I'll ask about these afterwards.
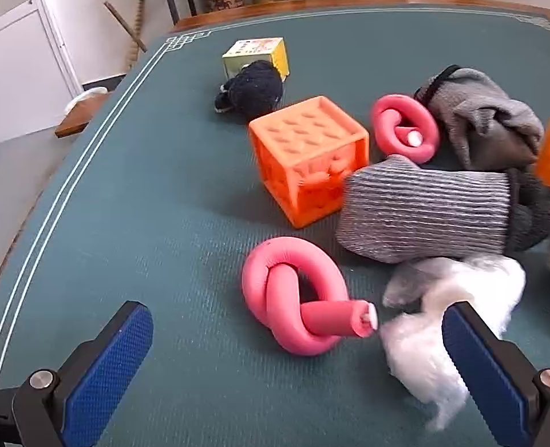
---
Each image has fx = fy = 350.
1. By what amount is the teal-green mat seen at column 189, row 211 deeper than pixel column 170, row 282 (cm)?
Just about 3.8 cm.
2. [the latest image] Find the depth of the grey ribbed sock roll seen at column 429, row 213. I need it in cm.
15.1 cm or so.
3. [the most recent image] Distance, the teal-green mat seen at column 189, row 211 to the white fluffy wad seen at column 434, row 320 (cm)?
Somewhere around 17.3 cm.
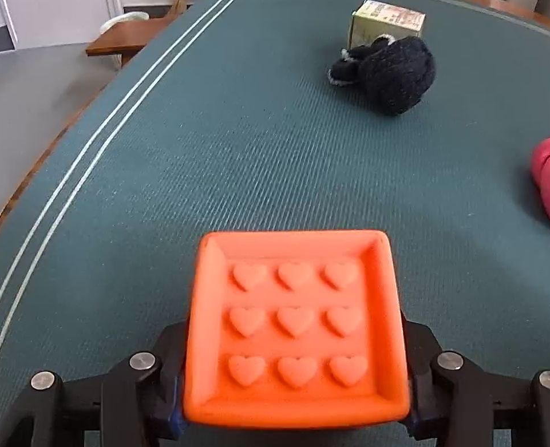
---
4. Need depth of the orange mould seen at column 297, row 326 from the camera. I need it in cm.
Close to 8.4 cm.
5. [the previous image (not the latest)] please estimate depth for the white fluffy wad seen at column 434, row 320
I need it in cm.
It's roughly 13.5 cm from the lens.
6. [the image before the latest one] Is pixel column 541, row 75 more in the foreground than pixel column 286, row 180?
nope
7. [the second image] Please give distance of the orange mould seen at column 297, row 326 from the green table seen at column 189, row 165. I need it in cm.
I'd say 13.1 cm.
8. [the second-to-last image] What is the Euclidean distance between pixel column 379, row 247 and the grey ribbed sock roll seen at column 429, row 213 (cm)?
~3.0 cm
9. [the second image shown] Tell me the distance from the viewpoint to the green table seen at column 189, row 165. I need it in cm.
Roughly 18.9 cm from the viewpoint.
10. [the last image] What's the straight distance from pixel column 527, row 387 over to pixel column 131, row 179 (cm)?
Approximately 19.8 cm.
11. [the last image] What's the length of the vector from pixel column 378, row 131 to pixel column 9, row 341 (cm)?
Just about 23.6 cm.
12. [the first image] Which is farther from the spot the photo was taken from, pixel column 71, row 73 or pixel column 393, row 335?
Pixel column 71, row 73.
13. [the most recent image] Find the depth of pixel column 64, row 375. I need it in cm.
Roughly 12.1 cm.
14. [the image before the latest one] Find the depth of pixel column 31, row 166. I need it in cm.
That's 180.1 cm.
